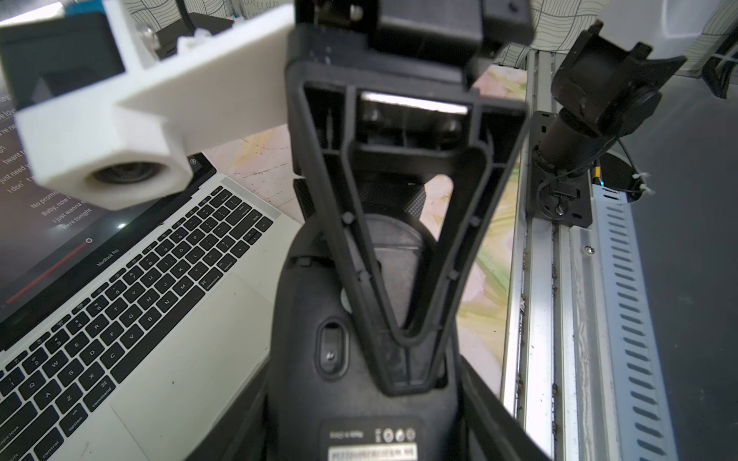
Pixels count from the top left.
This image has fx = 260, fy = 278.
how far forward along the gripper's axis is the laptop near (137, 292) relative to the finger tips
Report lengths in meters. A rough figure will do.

0.15 meters

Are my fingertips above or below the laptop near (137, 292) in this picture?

below

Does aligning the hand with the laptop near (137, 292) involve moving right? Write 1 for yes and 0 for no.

0

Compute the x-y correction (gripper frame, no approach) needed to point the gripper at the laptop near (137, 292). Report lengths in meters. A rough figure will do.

left: 0.24 meters and down: 0.09 meters

